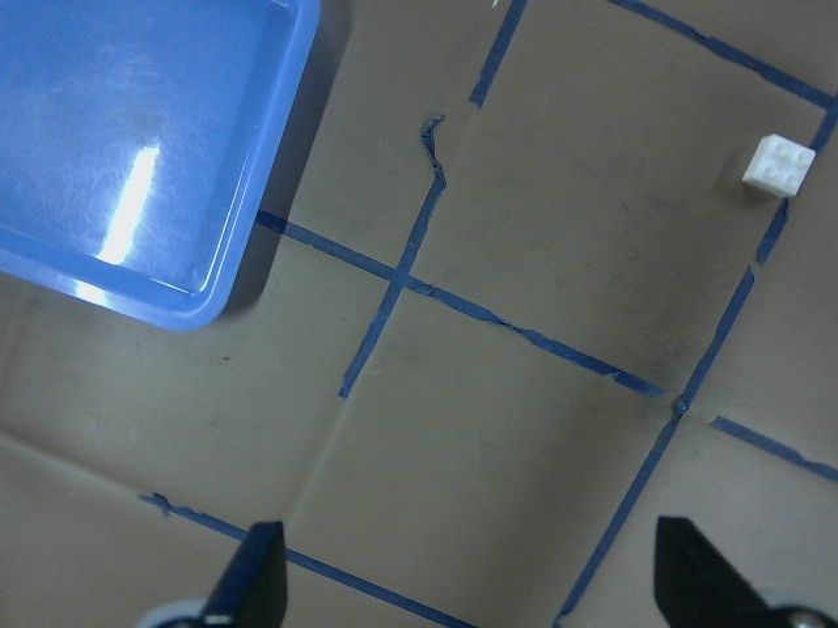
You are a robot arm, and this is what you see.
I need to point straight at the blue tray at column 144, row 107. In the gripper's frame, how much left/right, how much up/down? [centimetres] Left 21.0 centimetres and up 17.9 centimetres.
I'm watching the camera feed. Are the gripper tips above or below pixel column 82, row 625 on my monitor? Above.
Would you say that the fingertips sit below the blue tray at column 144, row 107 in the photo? Yes.
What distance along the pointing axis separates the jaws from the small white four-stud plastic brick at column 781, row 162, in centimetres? 26.8 centimetres.
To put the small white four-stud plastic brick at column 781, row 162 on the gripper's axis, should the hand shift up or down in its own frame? Up.
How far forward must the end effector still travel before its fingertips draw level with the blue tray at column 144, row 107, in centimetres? 28.7 centimetres.
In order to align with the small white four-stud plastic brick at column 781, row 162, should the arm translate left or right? Right.
